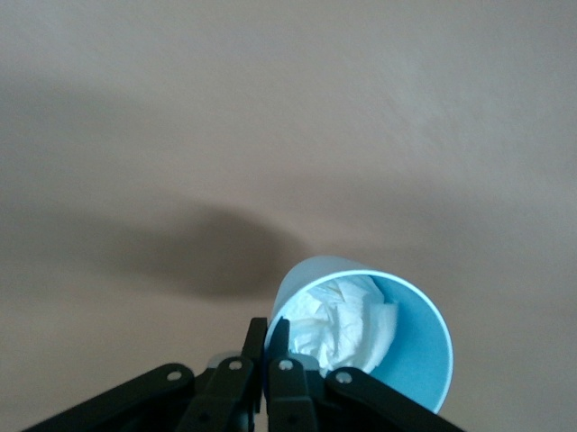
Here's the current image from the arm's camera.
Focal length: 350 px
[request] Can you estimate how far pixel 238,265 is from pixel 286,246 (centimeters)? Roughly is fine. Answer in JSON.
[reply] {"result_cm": 4}
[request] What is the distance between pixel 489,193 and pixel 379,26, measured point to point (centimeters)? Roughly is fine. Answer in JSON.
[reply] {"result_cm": 15}
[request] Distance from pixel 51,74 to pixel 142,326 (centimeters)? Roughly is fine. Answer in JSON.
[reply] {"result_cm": 18}
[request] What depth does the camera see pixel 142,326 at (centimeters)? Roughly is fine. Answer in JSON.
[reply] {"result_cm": 27}
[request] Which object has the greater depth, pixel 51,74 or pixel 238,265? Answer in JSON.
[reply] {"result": "pixel 238,265"}
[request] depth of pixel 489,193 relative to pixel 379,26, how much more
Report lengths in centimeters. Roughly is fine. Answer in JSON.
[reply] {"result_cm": 5}
